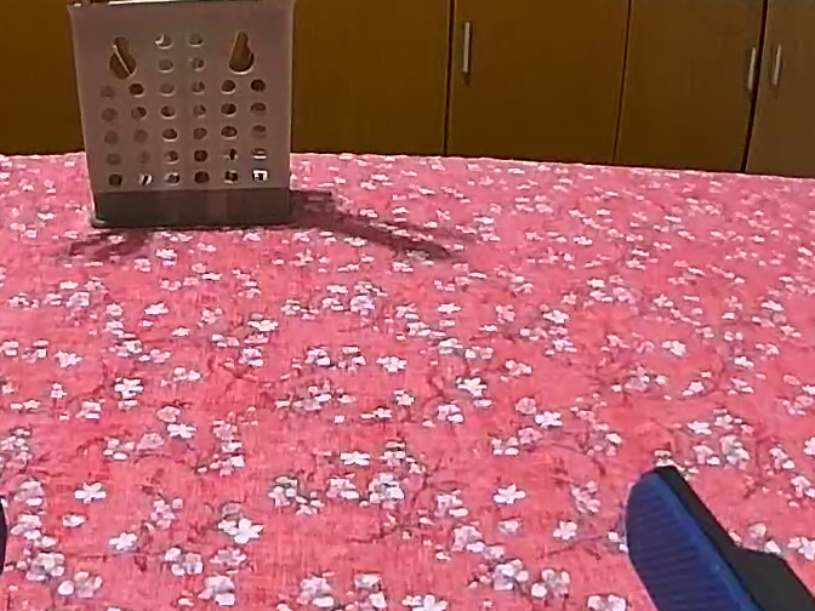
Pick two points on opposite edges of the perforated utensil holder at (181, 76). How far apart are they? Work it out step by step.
Physical size: about 12.8 cm
Edge pixels: (80, 109), (291, 102)
Apparent size = sqrt((291 - 80)^2 + (109 - 102)^2) = 211 px
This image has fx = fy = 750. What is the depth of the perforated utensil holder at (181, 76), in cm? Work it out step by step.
Distance = focal length * physical size / apparent size = 750 * 12.8 / 211 = 45.5 cm
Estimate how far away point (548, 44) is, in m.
1.540
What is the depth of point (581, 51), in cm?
154.8
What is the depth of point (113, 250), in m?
0.432
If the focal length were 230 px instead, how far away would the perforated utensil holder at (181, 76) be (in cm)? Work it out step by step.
Distance = focal length * physical size / apparent size = 230 * 12.8 / 211 = 14.0 cm
